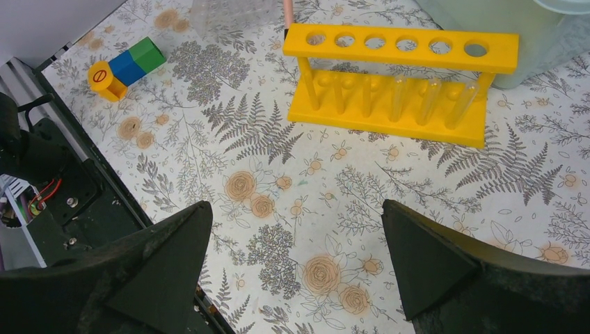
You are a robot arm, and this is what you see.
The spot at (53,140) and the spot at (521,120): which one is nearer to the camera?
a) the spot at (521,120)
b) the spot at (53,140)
a) the spot at (521,120)
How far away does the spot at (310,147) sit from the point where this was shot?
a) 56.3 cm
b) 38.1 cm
b) 38.1 cm
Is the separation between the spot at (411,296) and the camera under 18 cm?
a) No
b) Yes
b) Yes
